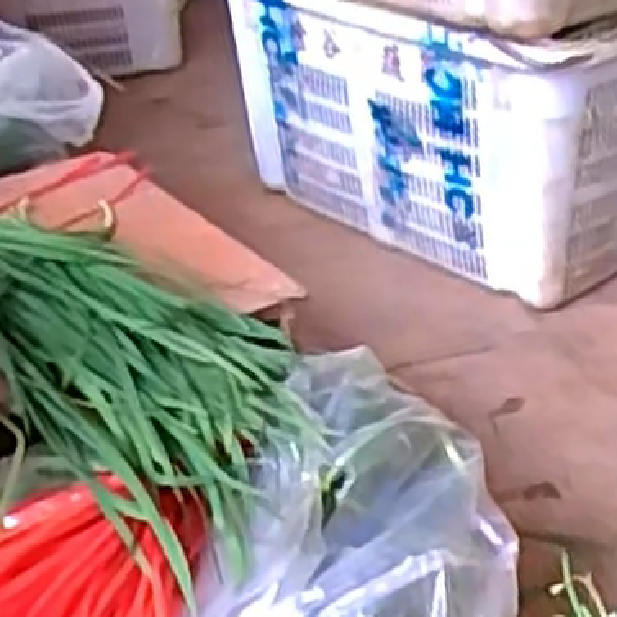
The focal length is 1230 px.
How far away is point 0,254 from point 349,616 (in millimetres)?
496

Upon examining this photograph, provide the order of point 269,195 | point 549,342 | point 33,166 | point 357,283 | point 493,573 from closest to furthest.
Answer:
point 493,573 → point 33,166 → point 549,342 → point 357,283 → point 269,195

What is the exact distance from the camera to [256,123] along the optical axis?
1.827 meters

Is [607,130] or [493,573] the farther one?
[607,130]

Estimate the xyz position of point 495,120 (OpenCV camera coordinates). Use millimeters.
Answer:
(221, -223, 1461)

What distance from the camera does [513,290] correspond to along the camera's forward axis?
1607mm

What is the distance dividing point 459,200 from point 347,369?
0.652 m

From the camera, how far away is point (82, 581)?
0.831 metres

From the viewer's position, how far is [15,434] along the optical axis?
975 millimetres

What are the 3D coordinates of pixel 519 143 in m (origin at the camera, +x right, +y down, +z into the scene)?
(0.251, -0.196, 1.463)

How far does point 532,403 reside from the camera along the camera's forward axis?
140.8 centimetres

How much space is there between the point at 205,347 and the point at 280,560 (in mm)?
212

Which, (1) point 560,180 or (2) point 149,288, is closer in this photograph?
(2) point 149,288

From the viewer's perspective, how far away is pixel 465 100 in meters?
1.467

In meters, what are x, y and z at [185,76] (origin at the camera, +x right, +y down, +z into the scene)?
(-0.210, -0.400, 2.177)

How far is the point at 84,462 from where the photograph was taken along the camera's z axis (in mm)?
938

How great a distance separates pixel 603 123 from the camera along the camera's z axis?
145.3 centimetres

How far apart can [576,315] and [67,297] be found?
77.6cm

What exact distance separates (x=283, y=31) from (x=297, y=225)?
329 millimetres

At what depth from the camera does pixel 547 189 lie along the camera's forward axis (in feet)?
4.863

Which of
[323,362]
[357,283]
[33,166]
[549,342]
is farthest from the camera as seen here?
[357,283]

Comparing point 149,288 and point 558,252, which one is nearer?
point 149,288

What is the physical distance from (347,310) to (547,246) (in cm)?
28.6
